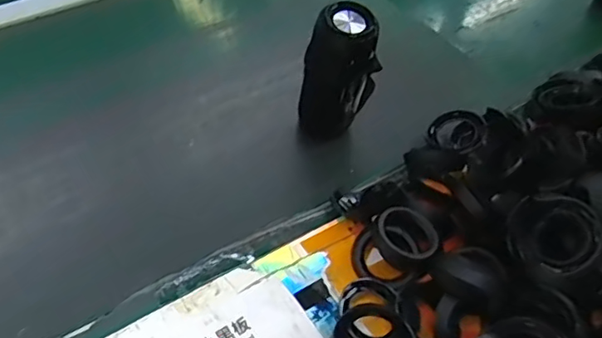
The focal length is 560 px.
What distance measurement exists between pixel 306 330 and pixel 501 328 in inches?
6.21

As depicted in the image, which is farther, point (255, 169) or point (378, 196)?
point (255, 169)

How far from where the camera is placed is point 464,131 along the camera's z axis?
0.644 m

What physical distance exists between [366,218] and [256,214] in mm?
127

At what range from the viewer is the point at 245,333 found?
0.477m

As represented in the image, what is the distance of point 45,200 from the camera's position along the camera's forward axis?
1.869ft

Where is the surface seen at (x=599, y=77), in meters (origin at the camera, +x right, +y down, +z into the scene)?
(0.332, -0.102, 0.667)

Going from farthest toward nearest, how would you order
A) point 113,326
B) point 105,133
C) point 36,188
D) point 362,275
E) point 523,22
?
point 523,22 → point 105,133 → point 36,188 → point 362,275 → point 113,326

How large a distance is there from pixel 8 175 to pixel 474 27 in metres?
0.663

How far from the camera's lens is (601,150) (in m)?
0.544

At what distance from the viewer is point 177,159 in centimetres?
61.7

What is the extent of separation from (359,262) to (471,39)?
43.9 centimetres

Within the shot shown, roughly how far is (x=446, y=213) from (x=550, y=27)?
1.457 feet

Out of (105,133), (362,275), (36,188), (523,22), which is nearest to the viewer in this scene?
(362,275)

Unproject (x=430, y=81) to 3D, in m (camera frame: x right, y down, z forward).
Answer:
(0.209, -0.142, 0.941)

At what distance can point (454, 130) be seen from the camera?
65.6 cm

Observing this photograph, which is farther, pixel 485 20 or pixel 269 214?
pixel 485 20

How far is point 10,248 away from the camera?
52.5 cm

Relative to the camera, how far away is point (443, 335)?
18.18 inches

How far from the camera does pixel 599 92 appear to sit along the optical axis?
0.608 metres

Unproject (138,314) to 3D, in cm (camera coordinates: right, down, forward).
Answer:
(-14.3, 12.7, 47.5)

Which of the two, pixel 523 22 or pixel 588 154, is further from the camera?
pixel 523 22

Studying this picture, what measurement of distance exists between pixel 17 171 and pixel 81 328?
0.755 feet
